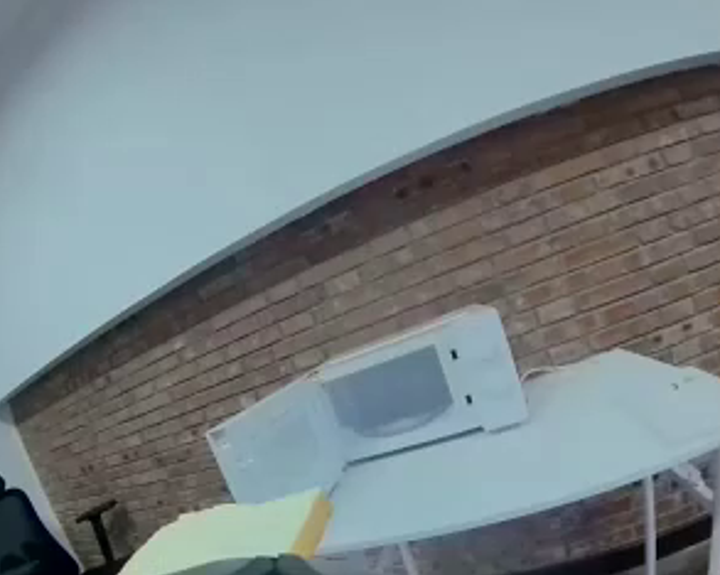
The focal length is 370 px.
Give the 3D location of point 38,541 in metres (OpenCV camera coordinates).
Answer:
(-1.549, 1.171, 1.093)

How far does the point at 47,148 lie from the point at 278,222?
1132mm

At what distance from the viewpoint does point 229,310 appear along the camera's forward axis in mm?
1217

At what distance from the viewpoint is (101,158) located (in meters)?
1.170

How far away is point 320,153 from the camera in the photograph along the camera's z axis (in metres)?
1.018

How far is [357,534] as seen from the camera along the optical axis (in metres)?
0.507

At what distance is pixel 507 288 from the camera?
1.055 metres

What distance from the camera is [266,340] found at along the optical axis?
1189 mm

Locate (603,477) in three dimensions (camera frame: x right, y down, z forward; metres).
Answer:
(0.347, 0.238, 0.437)

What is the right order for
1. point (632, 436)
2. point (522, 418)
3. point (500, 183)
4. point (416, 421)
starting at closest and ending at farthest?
point (632, 436) → point (522, 418) → point (416, 421) → point (500, 183)

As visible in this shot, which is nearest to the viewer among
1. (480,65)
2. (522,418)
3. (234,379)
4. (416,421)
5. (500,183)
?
(522,418)

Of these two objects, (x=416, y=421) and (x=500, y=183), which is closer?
(x=416, y=421)

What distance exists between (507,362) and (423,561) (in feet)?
2.660

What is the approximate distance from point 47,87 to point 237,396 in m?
1.578

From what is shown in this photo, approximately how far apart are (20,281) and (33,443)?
1.005m

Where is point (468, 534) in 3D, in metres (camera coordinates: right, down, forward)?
(0.378, 0.759, 1.016)

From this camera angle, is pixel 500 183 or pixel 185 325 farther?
pixel 185 325

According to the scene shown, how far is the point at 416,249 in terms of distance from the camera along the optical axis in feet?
3.628

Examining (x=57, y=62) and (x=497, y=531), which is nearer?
(x=497, y=531)

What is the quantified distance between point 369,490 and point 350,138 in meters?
0.863

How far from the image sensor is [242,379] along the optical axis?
1.203 meters

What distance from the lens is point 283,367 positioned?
1.176 m

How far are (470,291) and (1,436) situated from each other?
8.264ft
